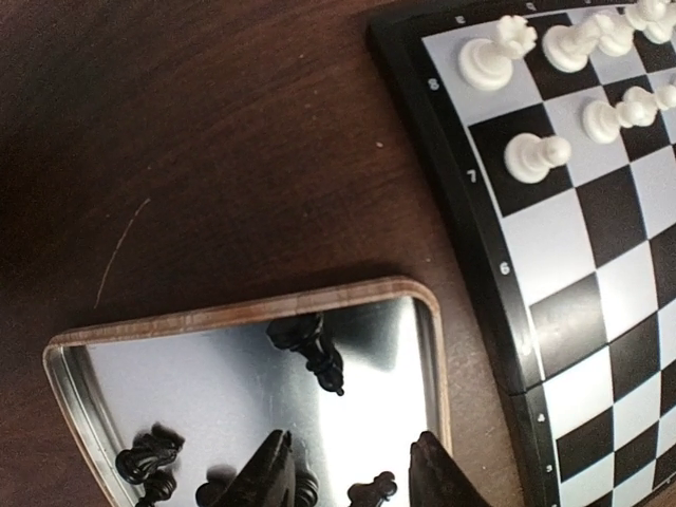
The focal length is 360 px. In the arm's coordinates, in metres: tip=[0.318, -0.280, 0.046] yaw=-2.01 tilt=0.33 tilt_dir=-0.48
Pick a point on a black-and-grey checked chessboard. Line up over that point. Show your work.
Black-and-grey checked chessboard: pixel (566, 256)
Where the gripper would land: (350, 392)
Gap right in the image ~ 0.076 m
Gap up in the image ~ 0.053 m
Image right, in the arm's axes = (cos(yaw), sin(yaw)) = (cos(-2.01), sin(-2.01)) = (-0.425, -0.905)
Image up, in the arm's axes = (-sin(yaw), cos(yaw)) = (0.905, -0.425)
Move = gap right * image right + gap up * image up = 0.076 * (-0.425, -0.905) + 0.053 * (0.905, -0.425) = (0.016, -0.091) m
Goal = tip + move = (0.318, -0.280) + (0.016, -0.091) = (0.334, -0.371) m
Length of the move = sqrt(0.016**2 + (-0.091)**2) = 0.092 m
Lined up to begin with (within 0.02 m)? 0.092 >= 0.02, so no
